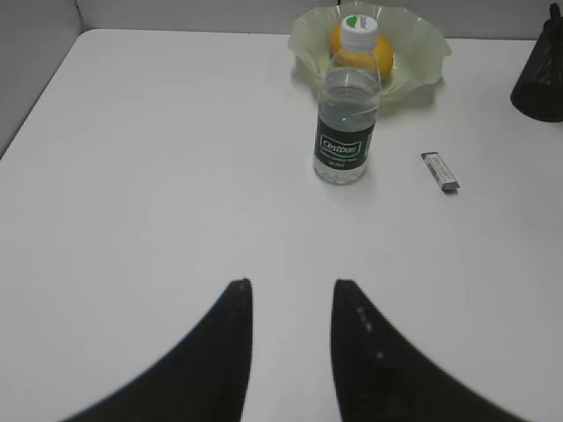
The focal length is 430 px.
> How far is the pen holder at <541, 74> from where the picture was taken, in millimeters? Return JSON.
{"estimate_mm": 534}
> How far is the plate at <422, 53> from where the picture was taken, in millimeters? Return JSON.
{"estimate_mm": 603}
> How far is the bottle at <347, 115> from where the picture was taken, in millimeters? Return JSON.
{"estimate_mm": 406}
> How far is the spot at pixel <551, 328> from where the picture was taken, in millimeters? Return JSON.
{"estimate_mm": 371}
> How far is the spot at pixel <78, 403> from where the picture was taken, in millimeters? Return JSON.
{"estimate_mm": 321}
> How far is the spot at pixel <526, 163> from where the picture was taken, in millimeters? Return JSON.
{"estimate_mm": 507}
